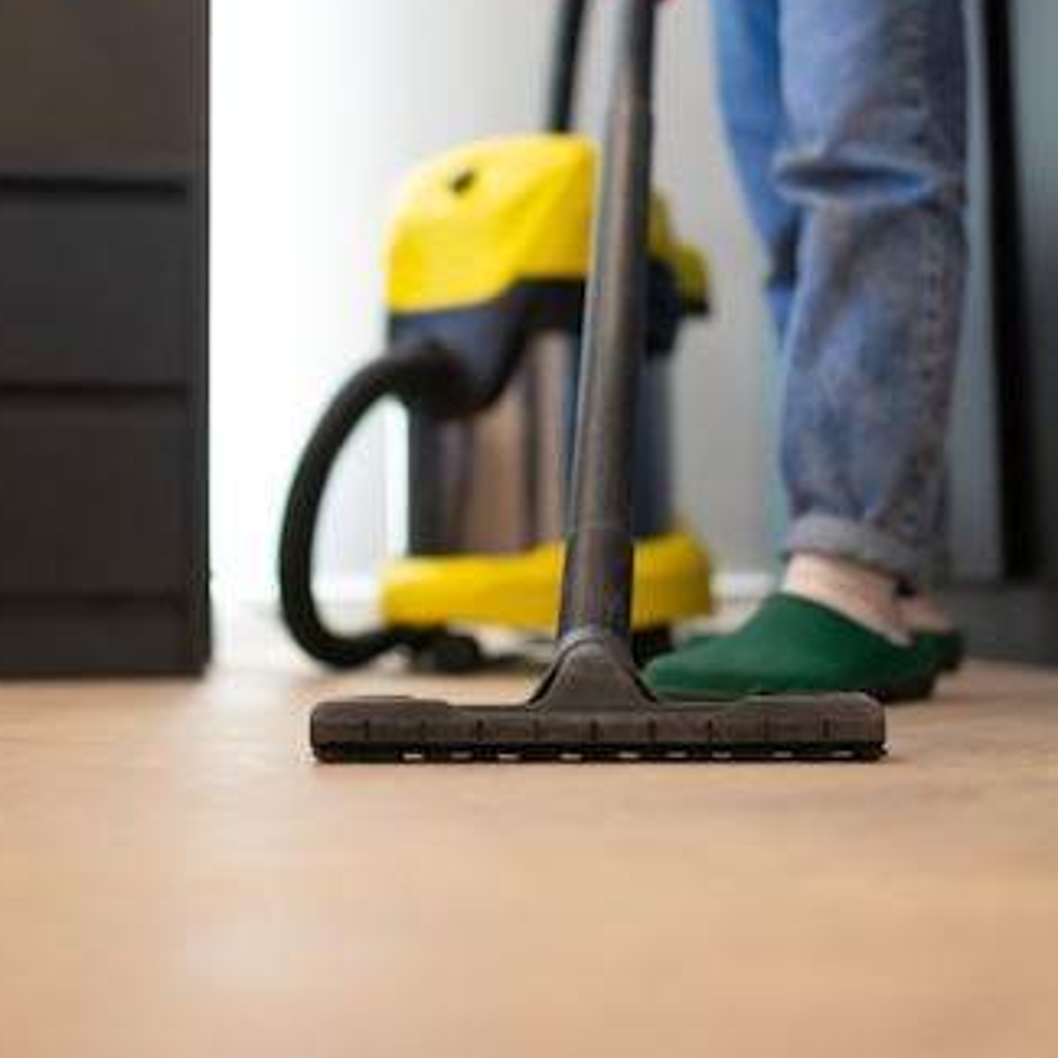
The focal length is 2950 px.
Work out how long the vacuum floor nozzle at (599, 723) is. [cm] 32.1
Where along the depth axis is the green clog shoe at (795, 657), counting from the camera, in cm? 208.8
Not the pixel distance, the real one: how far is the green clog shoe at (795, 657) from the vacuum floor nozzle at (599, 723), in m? 0.455
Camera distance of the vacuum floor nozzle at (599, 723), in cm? 166.3
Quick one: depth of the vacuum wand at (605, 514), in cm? 183.2
